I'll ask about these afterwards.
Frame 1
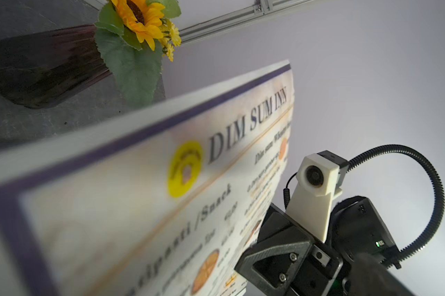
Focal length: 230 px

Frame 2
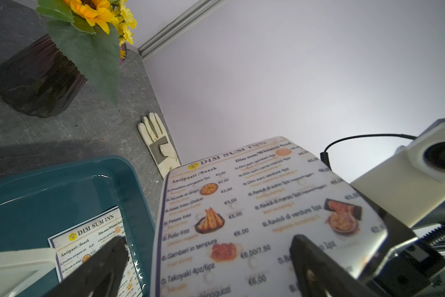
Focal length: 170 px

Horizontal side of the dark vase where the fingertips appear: right
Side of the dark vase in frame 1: left.
